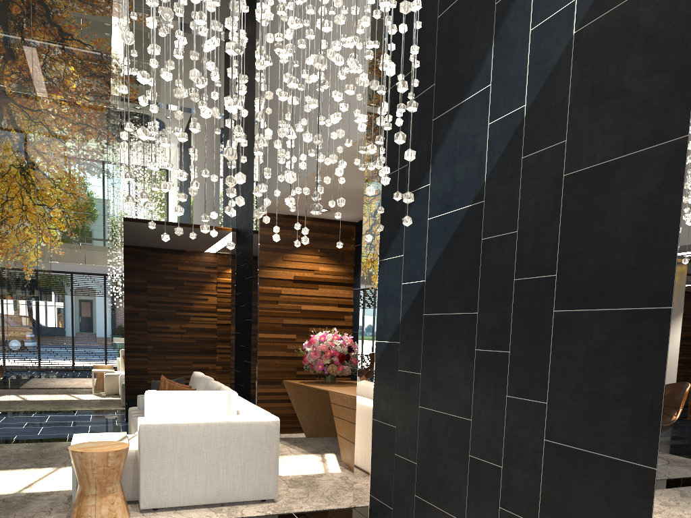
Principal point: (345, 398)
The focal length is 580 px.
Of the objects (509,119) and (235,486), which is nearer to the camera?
(509,119)

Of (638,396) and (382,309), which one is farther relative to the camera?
(382,309)

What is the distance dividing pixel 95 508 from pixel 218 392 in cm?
123

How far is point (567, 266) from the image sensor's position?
2.41 metres

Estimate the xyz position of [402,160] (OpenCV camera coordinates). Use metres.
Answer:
(0.36, -1.52, 3.72)

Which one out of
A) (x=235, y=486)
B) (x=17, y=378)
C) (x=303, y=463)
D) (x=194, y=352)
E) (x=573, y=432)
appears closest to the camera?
(x=573, y=432)

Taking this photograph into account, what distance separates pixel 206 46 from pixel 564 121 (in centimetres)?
150

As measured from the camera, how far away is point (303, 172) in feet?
18.2

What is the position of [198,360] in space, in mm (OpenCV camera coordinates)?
(-2853, -743, 11310)

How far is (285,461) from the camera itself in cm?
601

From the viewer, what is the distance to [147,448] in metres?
4.15

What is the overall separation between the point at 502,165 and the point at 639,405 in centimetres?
137

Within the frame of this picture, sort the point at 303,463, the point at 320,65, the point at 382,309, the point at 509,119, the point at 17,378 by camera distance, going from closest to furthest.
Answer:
the point at 320,65 < the point at 509,119 < the point at 382,309 < the point at 303,463 < the point at 17,378

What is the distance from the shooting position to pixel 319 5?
5.10 metres

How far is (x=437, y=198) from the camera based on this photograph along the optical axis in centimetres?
333

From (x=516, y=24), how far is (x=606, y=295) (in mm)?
1426

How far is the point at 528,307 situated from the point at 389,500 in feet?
5.90

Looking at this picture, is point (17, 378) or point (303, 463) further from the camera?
point (17, 378)

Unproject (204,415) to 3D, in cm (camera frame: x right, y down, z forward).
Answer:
(-109, 13, 451)

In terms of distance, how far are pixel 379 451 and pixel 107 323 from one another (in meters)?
5.37

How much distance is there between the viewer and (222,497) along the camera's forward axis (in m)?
4.40

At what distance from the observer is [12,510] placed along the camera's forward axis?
13.7 feet

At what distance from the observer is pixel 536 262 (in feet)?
8.46
